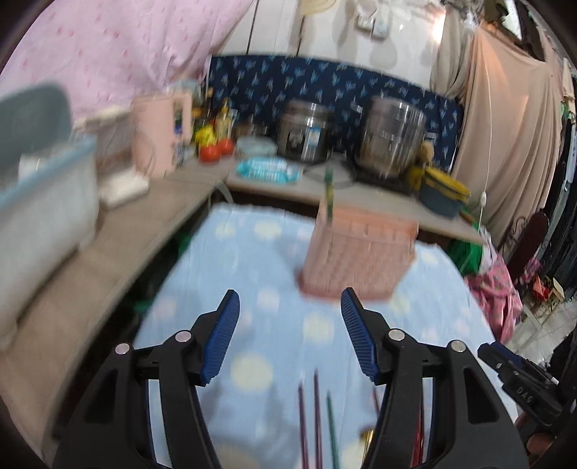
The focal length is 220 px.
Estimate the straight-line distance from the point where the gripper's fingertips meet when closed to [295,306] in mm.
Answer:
219

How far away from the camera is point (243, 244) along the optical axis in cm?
43.7

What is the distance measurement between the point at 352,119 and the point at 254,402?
3.962ft

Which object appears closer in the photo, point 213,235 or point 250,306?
point 250,306

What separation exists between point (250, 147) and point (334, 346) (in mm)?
733

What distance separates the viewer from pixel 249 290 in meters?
0.34

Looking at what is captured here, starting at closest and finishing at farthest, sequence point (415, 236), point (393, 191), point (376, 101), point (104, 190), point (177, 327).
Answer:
point (177, 327) → point (415, 236) → point (104, 190) → point (376, 101) → point (393, 191)

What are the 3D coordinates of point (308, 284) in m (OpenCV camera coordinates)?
(0.031, 0.081, 0.351)

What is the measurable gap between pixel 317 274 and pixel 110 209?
47.1 cm

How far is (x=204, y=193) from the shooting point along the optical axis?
1.691ft

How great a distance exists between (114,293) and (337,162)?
104.8cm

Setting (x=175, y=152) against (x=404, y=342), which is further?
(x=175, y=152)

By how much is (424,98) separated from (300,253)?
3.749ft

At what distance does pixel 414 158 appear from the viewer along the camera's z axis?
31.37 inches

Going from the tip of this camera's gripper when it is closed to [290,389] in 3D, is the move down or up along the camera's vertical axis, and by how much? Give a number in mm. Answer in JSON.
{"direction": "down", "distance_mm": 157}

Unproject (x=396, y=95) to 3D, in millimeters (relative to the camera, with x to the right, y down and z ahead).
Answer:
(564, -726, 900)

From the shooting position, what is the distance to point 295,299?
13.72 inches

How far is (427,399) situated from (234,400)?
0.28 metres

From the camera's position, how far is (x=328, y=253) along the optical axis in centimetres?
31.0

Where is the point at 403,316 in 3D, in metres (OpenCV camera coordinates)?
(0.210, 0.152, 0.348)

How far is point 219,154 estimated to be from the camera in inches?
30.42

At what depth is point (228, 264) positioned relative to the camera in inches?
15.04

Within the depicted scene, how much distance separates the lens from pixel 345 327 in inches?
12.37

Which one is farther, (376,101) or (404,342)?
(376,101)

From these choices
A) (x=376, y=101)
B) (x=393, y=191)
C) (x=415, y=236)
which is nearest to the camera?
(x=415, y=236)

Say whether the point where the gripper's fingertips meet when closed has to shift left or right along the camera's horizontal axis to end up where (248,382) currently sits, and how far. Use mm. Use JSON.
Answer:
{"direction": "left", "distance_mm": 49}

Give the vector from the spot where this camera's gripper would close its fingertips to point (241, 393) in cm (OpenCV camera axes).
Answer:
(-5.6, 15.5, 8.0)
